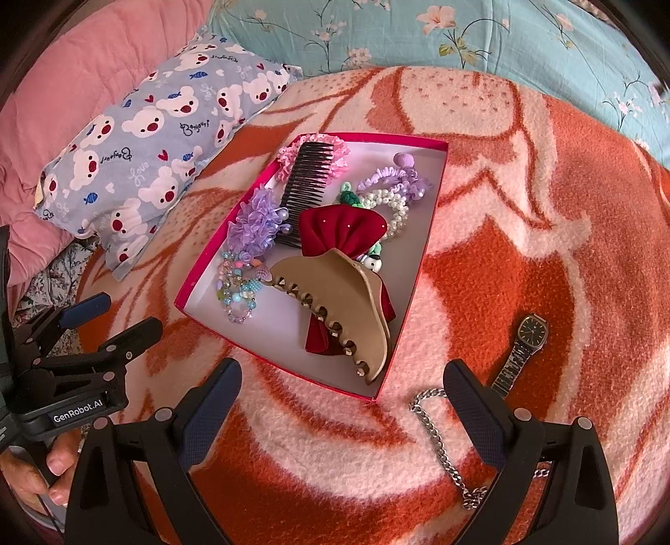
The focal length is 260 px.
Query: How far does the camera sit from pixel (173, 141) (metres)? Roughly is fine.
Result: Approx. 0.31 m
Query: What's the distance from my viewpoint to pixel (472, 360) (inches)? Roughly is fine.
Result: Approx. 7 in
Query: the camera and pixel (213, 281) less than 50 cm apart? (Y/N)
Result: Y
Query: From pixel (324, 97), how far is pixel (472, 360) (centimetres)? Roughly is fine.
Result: Approx. 47 cm
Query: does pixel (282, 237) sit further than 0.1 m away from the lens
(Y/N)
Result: Y
